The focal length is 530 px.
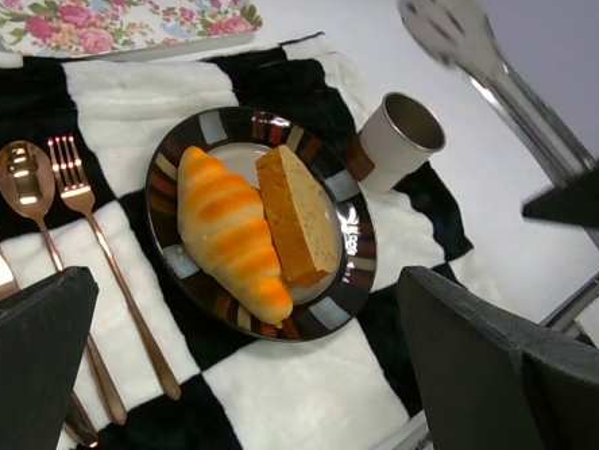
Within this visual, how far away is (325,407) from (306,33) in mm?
449

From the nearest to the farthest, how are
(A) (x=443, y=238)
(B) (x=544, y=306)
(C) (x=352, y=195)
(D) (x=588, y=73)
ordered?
(C) (x=352, y=195) < (A) (x=443, y=238) < (B) (x=544, y=306) < (D) (x=588, y=73)

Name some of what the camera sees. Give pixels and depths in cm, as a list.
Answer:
- cutlery [31,192]: 35.8 cm

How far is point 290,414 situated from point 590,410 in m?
0.360

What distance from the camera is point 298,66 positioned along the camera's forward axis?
590mm

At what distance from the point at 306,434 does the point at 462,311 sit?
0.329 metres

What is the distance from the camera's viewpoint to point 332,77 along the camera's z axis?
616 mm

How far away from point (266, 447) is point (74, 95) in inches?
12.28

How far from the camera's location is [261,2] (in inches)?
24.96

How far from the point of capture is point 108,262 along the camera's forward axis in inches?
14.83

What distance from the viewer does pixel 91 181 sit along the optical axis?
0.399 metres

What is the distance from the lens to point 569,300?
0.695 meters

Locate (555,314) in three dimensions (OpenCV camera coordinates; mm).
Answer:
(310, 108, 661)

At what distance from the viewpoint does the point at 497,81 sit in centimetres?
34.1

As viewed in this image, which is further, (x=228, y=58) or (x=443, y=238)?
(x=443, y=238)

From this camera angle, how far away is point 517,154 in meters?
0.797

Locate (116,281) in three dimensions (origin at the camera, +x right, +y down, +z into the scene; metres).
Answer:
(-0.132, 0.041, 0.374)

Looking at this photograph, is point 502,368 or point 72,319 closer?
point 502,368
